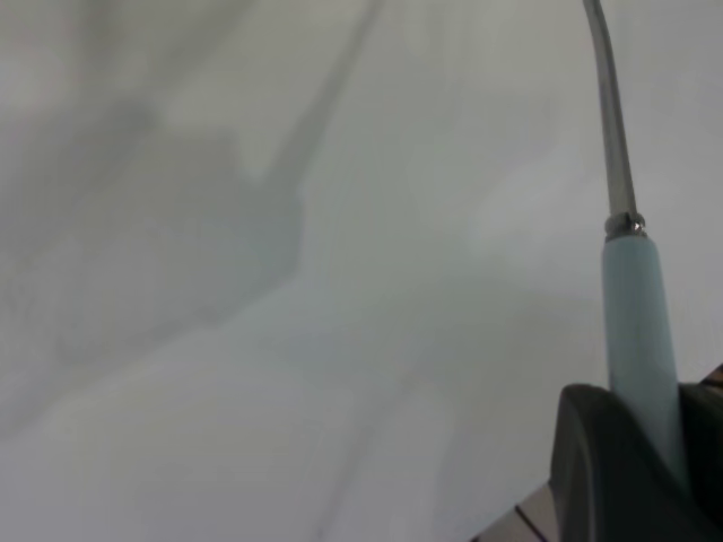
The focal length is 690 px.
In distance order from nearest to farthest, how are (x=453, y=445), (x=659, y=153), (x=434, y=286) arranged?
(x=434, y=286)
(x=453, y=445)
(x=659, y=153)

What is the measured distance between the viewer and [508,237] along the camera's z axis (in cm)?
25.7

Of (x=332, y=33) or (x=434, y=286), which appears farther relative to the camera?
(x=434, y=286)

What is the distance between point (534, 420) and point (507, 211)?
0.439 ft

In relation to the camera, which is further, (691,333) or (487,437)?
(691,333)

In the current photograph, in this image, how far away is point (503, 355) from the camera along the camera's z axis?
0.947 ft

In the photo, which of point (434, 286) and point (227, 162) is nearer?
point (227, 162)

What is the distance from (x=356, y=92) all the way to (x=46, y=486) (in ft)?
0.390

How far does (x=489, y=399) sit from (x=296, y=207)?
0.505 feet

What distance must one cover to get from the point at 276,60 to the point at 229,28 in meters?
0.014

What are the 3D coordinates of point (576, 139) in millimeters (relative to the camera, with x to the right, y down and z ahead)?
(78, -53, 263)

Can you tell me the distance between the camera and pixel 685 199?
369 millimetres

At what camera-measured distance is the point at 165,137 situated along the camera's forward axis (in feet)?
0.478

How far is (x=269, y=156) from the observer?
16.6 centimetres

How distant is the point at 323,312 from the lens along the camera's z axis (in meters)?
0.200

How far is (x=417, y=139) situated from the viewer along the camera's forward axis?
0.200 meters

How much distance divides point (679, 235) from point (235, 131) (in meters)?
0.302

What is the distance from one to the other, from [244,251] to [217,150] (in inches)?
1.08

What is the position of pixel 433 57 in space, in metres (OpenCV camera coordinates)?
(0.018, -0.061, 0.192)

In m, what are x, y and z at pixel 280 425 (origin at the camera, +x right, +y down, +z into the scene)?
(-0.026, 0.044, 0.206)

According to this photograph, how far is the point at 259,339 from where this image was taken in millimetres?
186

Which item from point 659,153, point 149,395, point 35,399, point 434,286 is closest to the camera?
point 35,399

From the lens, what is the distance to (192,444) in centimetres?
18.3
